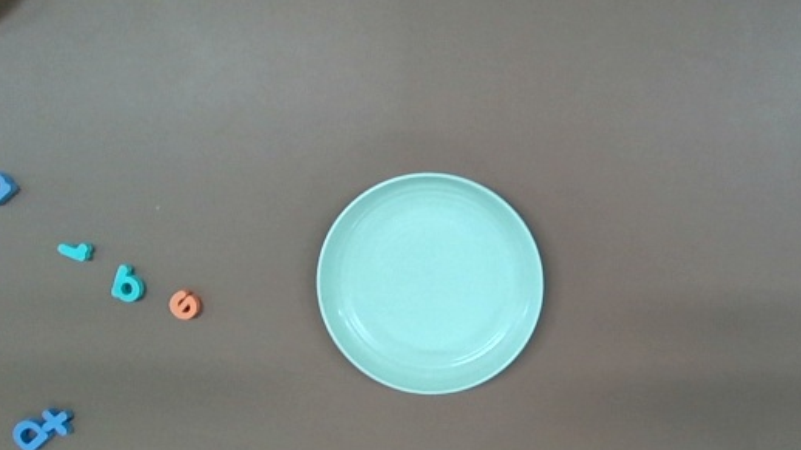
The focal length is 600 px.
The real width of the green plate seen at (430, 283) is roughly 20.0 cm.
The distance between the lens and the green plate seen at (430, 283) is 54.4 cm.
